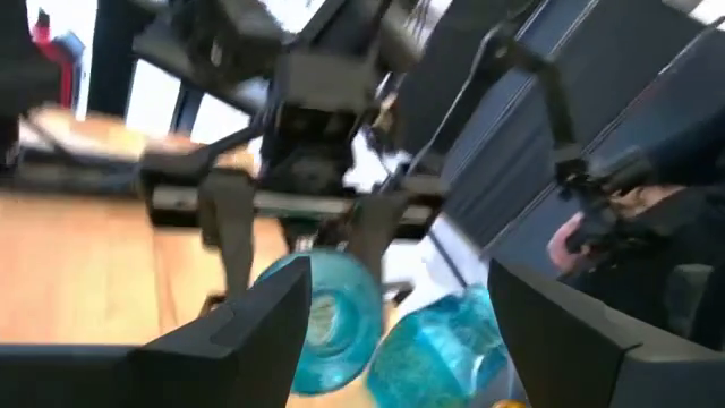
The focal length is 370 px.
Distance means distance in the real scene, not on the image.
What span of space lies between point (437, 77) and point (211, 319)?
2824mm

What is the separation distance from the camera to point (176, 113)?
1293 millimetres

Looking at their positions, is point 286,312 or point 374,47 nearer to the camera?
point 286,312

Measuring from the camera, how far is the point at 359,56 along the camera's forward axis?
244 millimetres

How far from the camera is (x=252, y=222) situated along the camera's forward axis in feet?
0.637

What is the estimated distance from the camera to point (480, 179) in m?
2.618

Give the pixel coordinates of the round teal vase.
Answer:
(330,315)

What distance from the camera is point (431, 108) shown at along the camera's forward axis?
2740mm

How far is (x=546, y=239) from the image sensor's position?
227.2 centimetres

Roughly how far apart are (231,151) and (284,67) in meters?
0.333

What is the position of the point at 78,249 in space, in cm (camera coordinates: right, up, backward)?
(-32.1, -4.7, -40.5)

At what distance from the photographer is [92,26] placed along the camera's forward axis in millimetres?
650

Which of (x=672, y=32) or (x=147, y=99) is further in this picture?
(x=672, y=32)

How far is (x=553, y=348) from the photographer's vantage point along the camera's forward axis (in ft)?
0.248

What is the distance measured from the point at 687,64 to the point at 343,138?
2348 mm

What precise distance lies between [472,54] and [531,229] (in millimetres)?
1239

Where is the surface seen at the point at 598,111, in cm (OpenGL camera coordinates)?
(132.6, 54.7, -206.9)

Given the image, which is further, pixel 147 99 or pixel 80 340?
pixel 147 99
